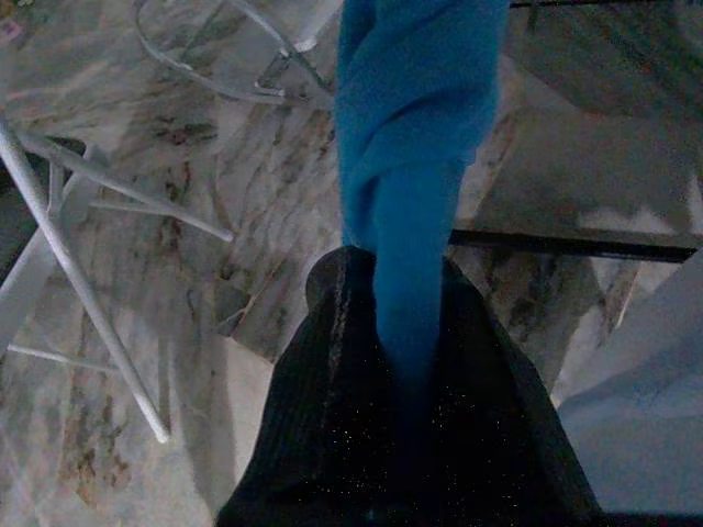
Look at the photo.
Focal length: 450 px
Measured from the camera, the spot at column 152, row 394 is 0.828 m away.
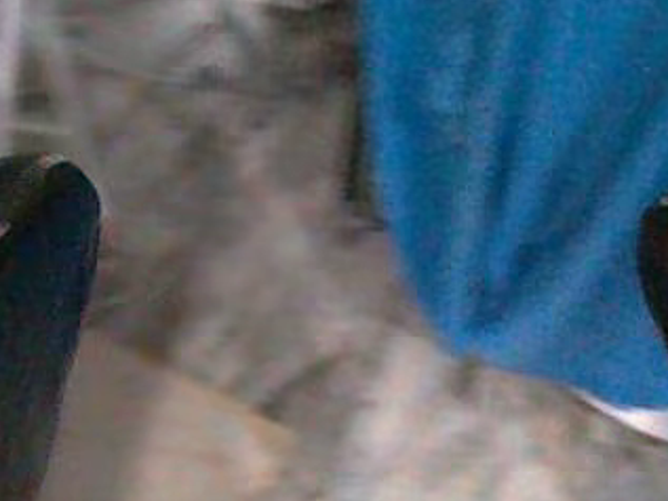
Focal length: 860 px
Measured from the camera, the spot at column 441, row 468 is 0.983 m away.
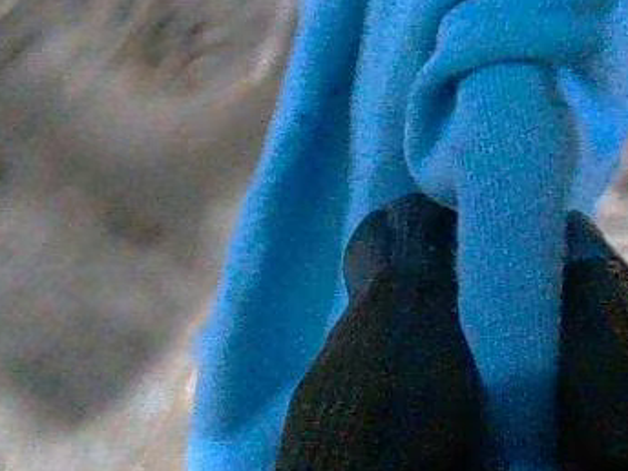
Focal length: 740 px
Measured from the camera, the spot at column 515, row 79 is 0.072 m away.
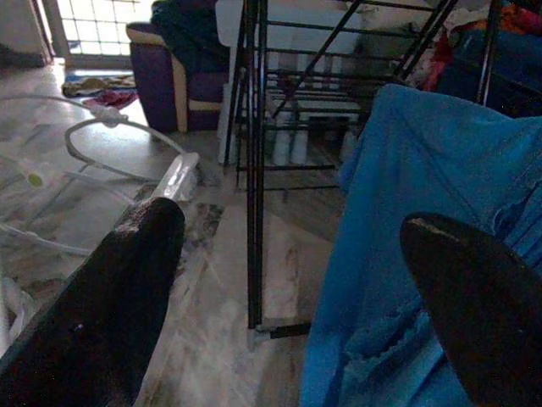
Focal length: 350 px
Measured from the camera, the spot at column 142, row 352 is 0.073 m away.
